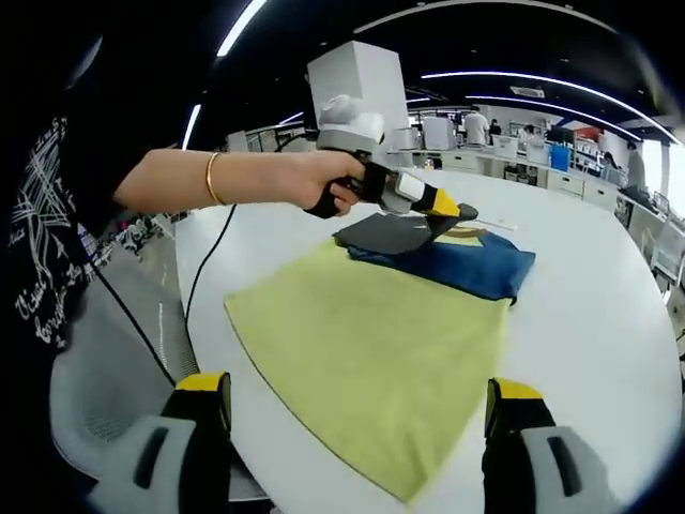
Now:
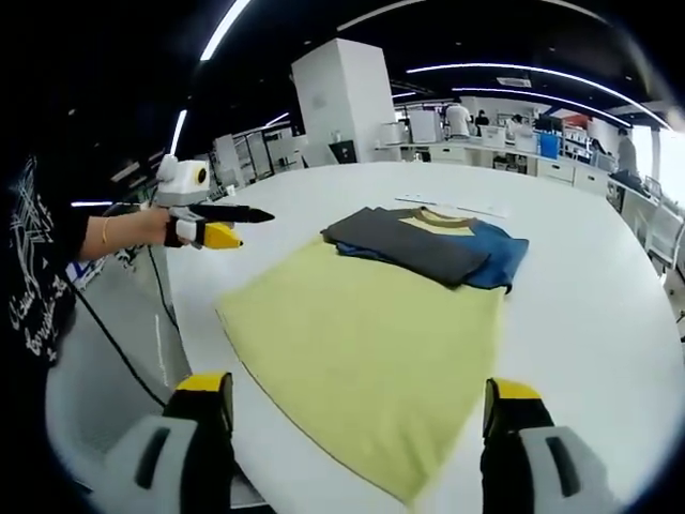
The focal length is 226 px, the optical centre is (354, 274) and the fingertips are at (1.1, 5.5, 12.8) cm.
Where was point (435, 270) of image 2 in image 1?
[443, 278]
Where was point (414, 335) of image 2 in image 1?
[421, 341]
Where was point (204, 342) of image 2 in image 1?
[212, 336]
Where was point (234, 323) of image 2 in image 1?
[243, 320]
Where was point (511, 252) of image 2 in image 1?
[517, 264]
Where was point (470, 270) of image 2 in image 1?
[477, 280]
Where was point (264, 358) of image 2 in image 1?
[272, 354]
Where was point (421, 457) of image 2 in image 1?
[421, 458]
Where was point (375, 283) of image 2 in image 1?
[384, 288]
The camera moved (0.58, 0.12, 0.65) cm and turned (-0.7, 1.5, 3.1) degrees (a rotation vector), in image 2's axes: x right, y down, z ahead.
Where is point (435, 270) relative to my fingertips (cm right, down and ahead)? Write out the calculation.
In image 1: (443, 278)
Lens distortion: small
Corrected for the turn = (443, 278) rotated by (0.7, -1.5, -3.1) degrees = (436, 271)
Disparity in x = 436 - 435 = 1 px, too small to triangulate
Depth by eye ~ 28.0 cm
Right of the camera ~ 10.4 cm
Down from the camera ~ -0.5 cm
From the fingertips = (right, down, depth) - fingertips = (10.4, -0.5, 28.0) - (1.1, 5.5, 12.8) = (9.3, -6.0, 15.2) cm
Between the fingers? no
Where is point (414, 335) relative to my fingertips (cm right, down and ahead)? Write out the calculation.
In image 1: (421, 341)
Lens distortion: small
Corrected for the turn = (421, 341) rotated by (0.7, -1.5, -3.1) degrees = (418, 334)
Disparity in x = 418 - 414 = 4 px, too small to triangulate
Depth by eye ~ 21.1 cm
Right of the camera ~ 5.9 cm
Down from the camera ~ 6.1 cm
From the fingertips = (right, down, depth) - fingertips = (5.9, 6.1, 21.1) - (1.1, 5.5, 12.8) = (4.8, 0.6, 8.3) cm
Between the fingers? no
